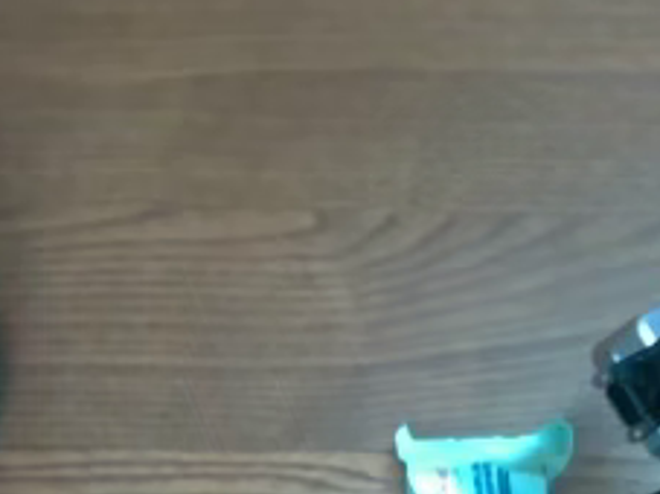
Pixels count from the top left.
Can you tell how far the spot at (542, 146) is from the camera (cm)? 48.9 centimeters
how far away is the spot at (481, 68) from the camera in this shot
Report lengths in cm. 51.5 centimeters
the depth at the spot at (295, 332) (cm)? 46.7 centimeters
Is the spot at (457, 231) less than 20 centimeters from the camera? No
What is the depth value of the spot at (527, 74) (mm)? 509 millimeters
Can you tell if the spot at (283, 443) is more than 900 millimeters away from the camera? No
